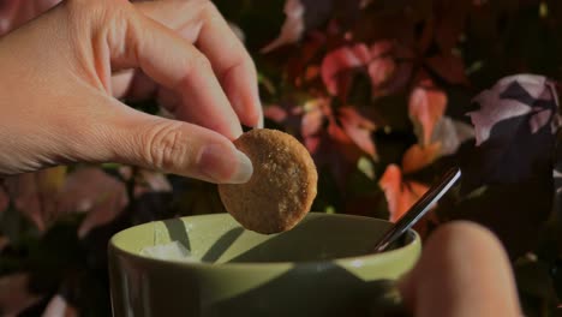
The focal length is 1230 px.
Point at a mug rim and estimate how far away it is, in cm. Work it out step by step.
Location: (271, 264)
Endpoints: (108, 252), (418, 250)
Size in pixels = √((418 - 108)² + (252 - 250)²) = 310 px
True size ≈ 11.4 cm
Depth = focal length · true size / size in pixels = 1230 · 11.4 / 310 = 45.2 cm
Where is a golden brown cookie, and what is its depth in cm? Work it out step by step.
Location: (271, 183)
Endpoints: (261, 232), (284, 132)
Size in pixels = √((284 - 261)² + (232 - 132)²) = 103 px
True size ≈ 4.4 cm
Depth = focal length · true size / size in pixels = 1230 · 4.4 / 103 = 52.5 cm
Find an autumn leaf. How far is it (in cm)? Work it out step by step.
Location: (93, 197)
Endpoints: (60, 197), (127, 199)
Size in pixels = √((127 - 60)² + (199 - 197)²) = 67 px
True size ≈ 3.9 cm
Depth = focal length · true size / size in pixels = 1230 · 3.9 / 67 = 71.6 cm
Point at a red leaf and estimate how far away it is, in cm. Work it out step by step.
Location: (512, 105)
Endpoints: (472, 121), (552, 87)
Size in pixels = √((552 - 472)² + (121 - 87)²) = 87 px
True size ≈ 4.2 cm
Depth = focal length · true size / size in pixels = 1230 · 4.2 / 87 = 59.4 cm
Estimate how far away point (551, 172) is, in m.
0.57
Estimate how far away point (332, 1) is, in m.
0.68
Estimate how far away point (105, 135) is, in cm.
53.0
